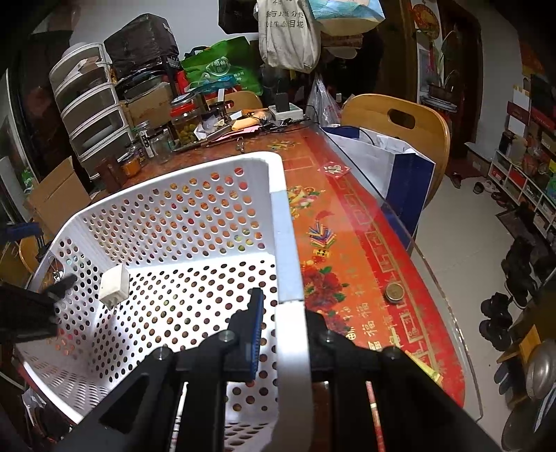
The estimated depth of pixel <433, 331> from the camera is 15.5 centimetres.
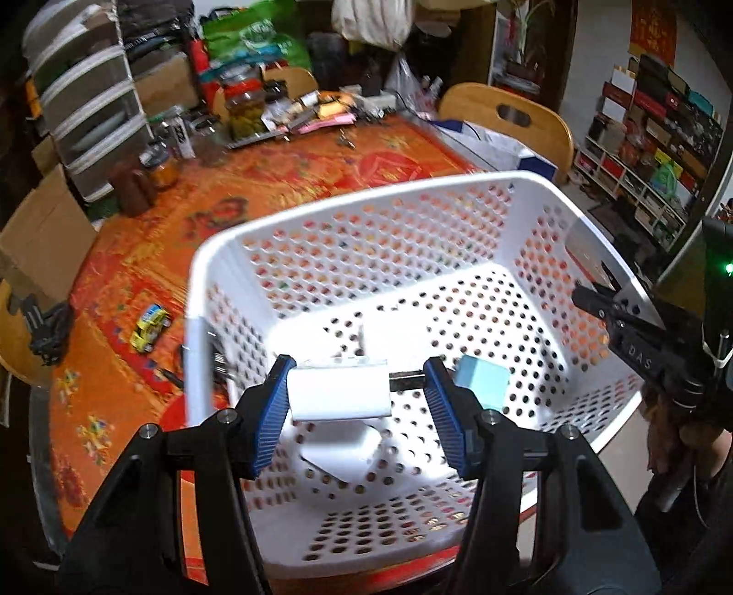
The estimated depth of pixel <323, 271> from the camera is 24.2 centimetres.
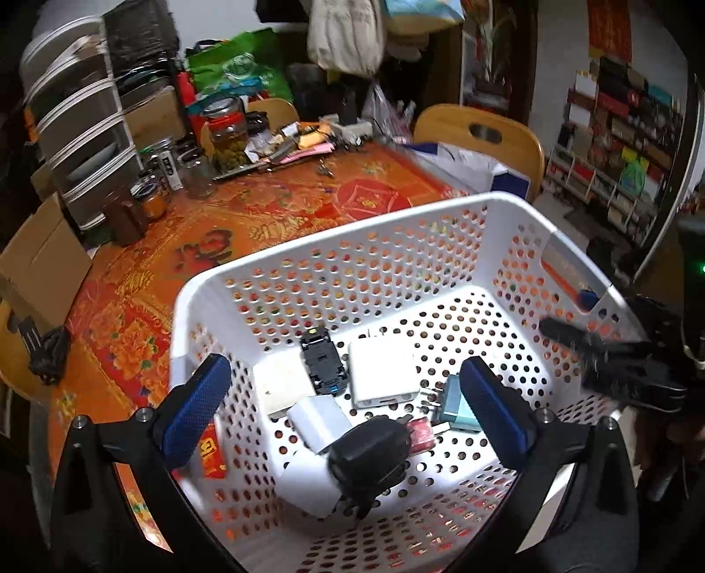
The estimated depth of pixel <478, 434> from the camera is 18.6 centimetres.
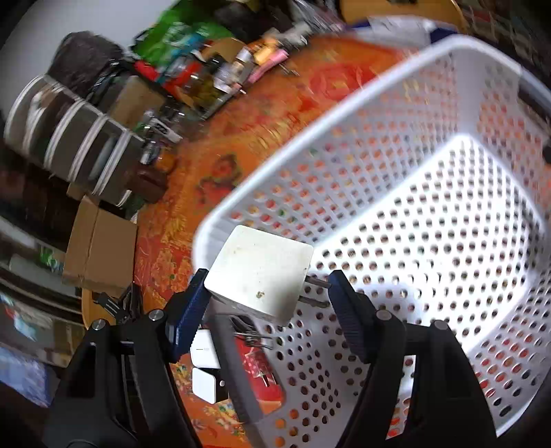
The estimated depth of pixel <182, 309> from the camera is 7.9 centimetres.
